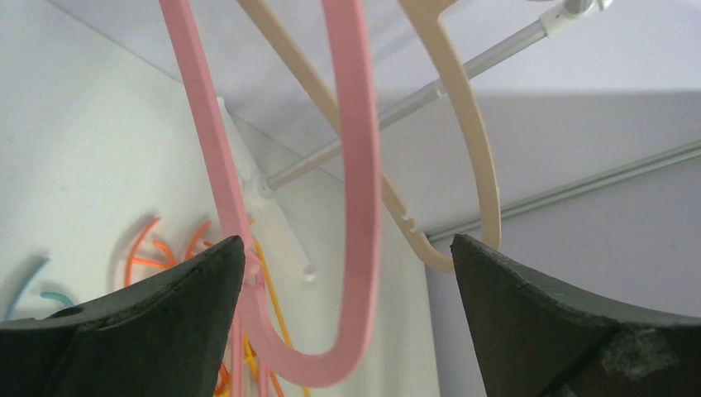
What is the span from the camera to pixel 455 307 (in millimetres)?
1004

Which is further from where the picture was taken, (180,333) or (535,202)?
(535,202)

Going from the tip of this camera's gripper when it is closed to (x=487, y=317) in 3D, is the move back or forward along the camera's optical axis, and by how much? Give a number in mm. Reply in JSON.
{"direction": "back", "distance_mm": 37}

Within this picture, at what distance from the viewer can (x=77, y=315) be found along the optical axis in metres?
0.07

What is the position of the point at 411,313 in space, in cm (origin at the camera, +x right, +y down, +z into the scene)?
(15.2, 29.1, 91.3)

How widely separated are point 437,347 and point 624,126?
696mm

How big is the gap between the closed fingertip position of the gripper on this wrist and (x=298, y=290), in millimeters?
528

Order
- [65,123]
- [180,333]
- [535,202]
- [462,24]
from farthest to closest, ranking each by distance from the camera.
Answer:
[535,202], [462,24], [65,123], [180,333]

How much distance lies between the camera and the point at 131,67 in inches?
21.45

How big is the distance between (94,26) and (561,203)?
3.424 feet

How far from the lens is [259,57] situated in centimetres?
57.1

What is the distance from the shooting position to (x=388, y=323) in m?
0.82

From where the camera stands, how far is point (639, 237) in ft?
2.57

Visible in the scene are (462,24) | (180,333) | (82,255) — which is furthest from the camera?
(462,24)

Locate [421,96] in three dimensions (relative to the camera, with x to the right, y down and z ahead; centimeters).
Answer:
(8.9, -13.4, 45.8)

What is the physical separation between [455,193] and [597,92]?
0.38 meters

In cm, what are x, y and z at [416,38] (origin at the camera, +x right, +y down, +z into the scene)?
(9.8, -24.8, 54.3)

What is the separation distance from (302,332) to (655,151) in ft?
2.81

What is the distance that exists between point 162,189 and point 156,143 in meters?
0.07

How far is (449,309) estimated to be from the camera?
3.315 feet

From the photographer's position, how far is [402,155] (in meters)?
0.79

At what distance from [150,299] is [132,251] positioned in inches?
16.88

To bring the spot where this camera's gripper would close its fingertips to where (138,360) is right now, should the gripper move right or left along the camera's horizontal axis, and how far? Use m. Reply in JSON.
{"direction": "left", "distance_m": 0.045}

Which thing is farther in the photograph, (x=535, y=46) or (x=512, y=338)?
(x=535, y=46)

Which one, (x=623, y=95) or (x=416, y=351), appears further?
(x=416, y=351)

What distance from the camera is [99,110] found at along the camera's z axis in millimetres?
485

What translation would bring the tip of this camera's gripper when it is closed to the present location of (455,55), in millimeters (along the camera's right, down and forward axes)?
(70, -113, 84)
